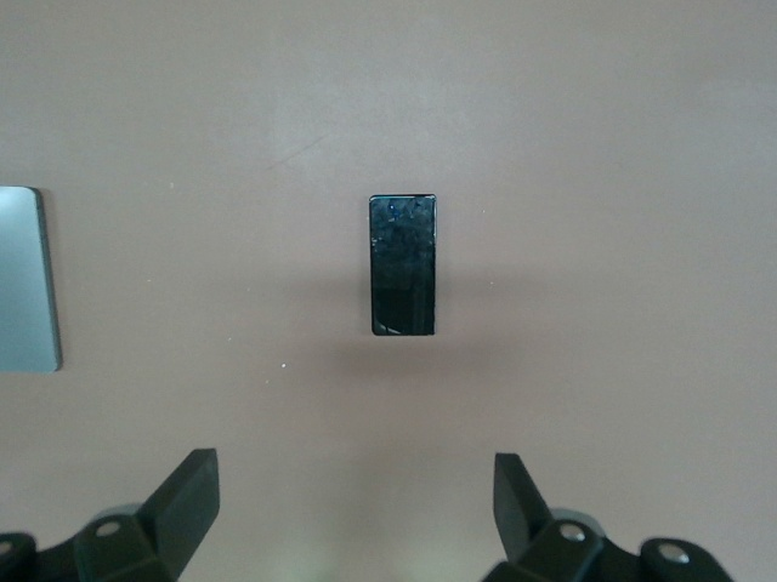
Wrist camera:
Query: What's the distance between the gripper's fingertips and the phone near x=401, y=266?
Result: approx. 36.4cm
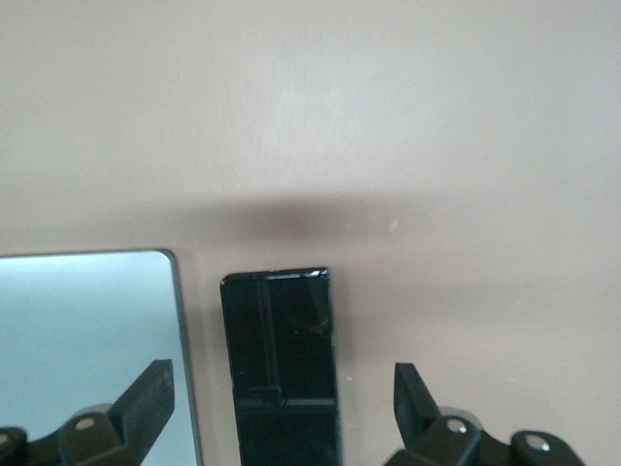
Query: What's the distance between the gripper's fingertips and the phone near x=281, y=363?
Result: approx. 9.4cm
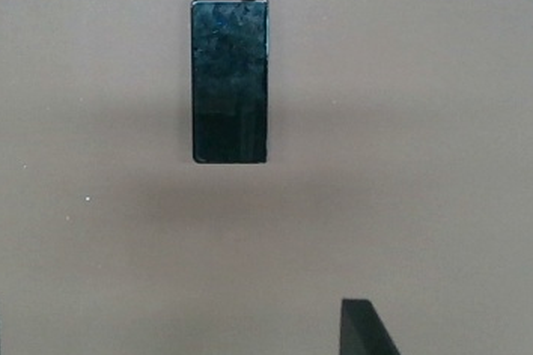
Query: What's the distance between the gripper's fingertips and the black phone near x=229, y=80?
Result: approx. 39.2cm
